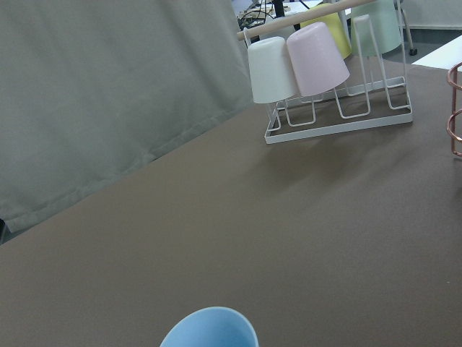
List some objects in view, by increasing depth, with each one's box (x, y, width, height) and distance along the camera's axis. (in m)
- light blue cup: [160, 307, 98, 40]; 0.275 m
- pink cup: [287, 22, 62, 74]; 0.463 m
- yellow cup: [300, 4, 52, 55]; 0.521 m
- white cup rack: [264, 1, 149, 143]; 0.614 m
- gray curtain: [0, 0, 251, 232]; 1.121 m

